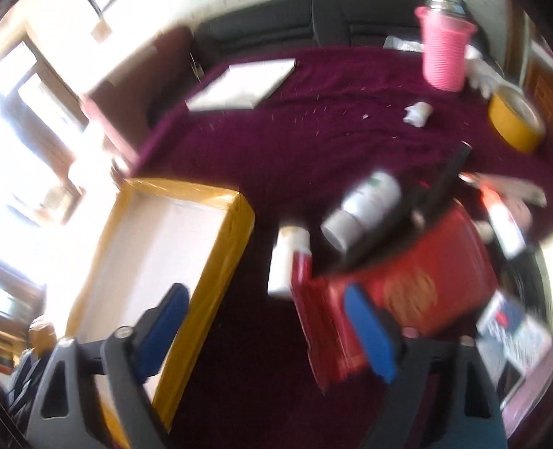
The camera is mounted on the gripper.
### Which one's nearer, pixel (377, 114) or pixel (242, 121)? Return JSON.
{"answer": "pixel (377, 114)"}

### how far away is pixel (318, 231) from the camera in this shot
Measure in cm. Return JSON.
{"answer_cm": 20.4}

### Tell me the distance from the camera to pixel (212, 130). Measure in cm. Return JSON.
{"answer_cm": 33.8}

### What is the range offset of pixel (295, 194) behind pixel (257, 328), in cm? Return JSON.
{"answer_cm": 5.2}

### Compute the depth of pixel (183, 188) in camera coordinates. Measure in cm. Return JSON.
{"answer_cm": 23.5}

### What distance separates pixel (183, 188) from pixel (257, 328), in cm? Return JSON.
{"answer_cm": 16.7}

